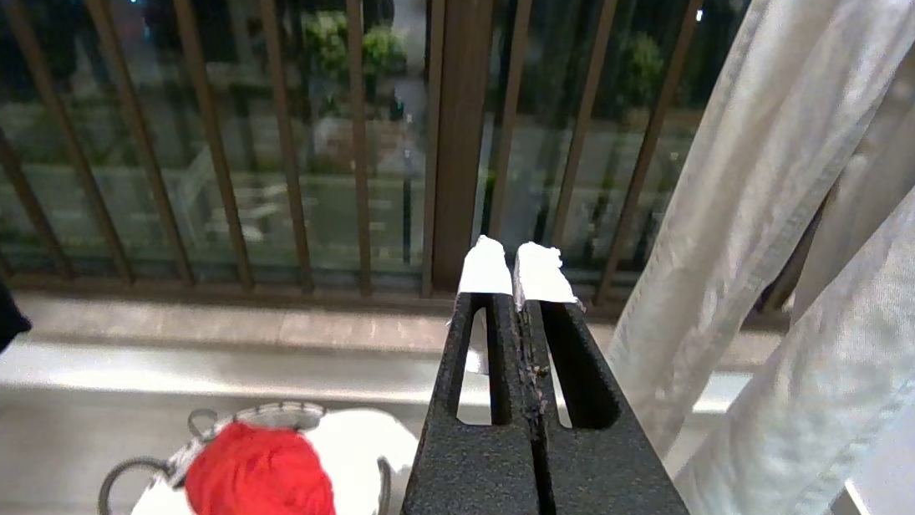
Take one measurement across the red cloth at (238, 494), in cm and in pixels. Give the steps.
Actual size ≈ 21.6 cm
Edges: (187, 494), (332, 494)
Apparent size = 332 − 187 = 145 px
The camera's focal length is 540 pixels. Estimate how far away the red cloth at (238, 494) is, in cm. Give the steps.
Distance = focal length × actual size / apparent size = 540 × 21.6 / 145 = 80.4 cm
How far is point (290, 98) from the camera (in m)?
0.913
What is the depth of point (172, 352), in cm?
118.9
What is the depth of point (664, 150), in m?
0.924
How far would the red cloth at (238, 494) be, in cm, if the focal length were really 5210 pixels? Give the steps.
Distance = focal length × actual size / apparent size = 5210 × 21.6 / 145 = 776.1 cm
